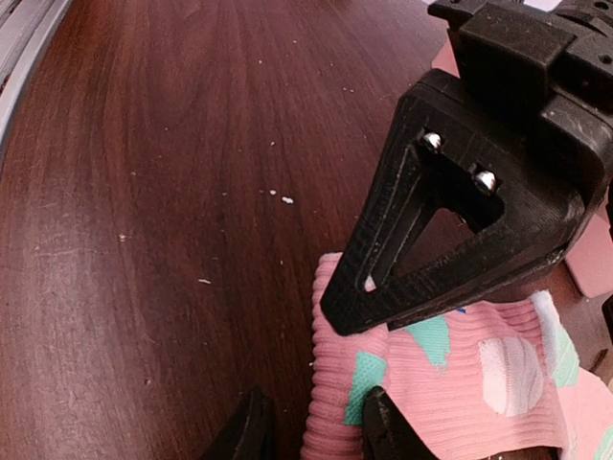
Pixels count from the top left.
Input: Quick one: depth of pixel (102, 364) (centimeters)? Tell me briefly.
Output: The distance between the lens and pixel (102, 364) is 8.0 cm.
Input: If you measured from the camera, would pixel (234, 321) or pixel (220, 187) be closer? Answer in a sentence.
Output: When pixel (234, 321) and pixel (220, 187) are compared by distance to the camera, the closer is pixel (234, 321).
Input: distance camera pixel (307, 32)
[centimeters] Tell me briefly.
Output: The range from the camera to pixel (307, 32) is 23.0 cm.
